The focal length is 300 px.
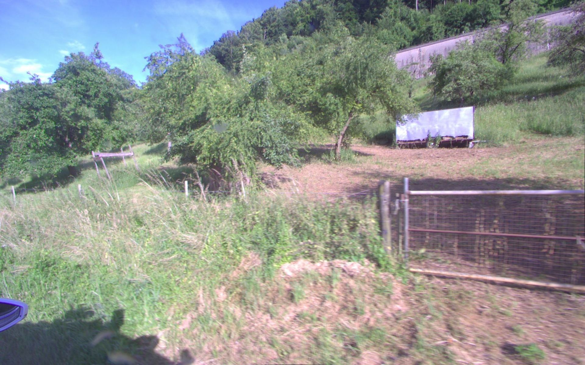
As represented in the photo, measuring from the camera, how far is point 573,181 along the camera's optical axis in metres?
9.63

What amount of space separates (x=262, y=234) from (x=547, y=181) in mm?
10431

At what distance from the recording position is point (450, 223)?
6.91m

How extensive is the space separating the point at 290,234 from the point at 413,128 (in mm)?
18642

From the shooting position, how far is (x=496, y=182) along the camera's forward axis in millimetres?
10960

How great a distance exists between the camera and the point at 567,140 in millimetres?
17055

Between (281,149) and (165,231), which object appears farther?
(281,149)

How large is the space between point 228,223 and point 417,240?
3.67 meters

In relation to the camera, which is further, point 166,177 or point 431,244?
point 166,177

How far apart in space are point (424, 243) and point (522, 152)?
14896 millimetres

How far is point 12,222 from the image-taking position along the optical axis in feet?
26.5

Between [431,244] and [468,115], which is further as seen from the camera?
[468,115]

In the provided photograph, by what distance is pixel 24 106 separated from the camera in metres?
16.2

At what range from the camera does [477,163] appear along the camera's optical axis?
14509 mm

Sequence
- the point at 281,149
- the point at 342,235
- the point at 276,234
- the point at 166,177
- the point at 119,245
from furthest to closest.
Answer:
the point at 166,177 → the point at 281,149 → the point at 119,245 → the point at 276,234 → the point at 342,235

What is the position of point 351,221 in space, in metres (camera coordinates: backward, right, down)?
(-4.79, 0.94, 0.51)

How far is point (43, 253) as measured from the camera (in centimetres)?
613

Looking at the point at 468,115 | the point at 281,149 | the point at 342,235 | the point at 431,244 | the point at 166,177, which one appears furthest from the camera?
the point at 468,115

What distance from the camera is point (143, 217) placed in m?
6.50

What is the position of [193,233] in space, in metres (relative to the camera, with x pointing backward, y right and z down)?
(-5.32, -1.76, 0.78)

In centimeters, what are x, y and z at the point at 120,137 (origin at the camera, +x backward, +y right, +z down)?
(-2239, -1289, -369)

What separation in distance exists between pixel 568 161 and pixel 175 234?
15.5 m

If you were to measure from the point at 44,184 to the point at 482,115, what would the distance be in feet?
108
